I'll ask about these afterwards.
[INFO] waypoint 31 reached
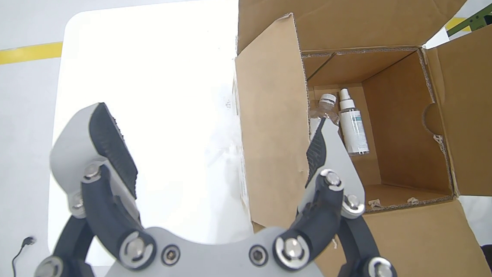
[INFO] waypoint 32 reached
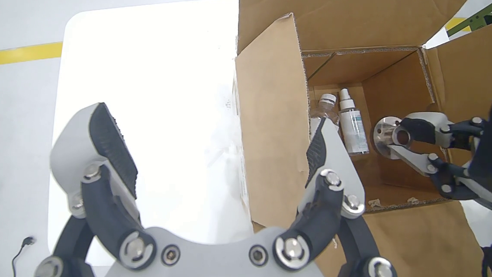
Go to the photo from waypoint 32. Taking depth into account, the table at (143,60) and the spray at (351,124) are 0.478 meters apart.
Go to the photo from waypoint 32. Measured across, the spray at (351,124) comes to 0.041 meters.
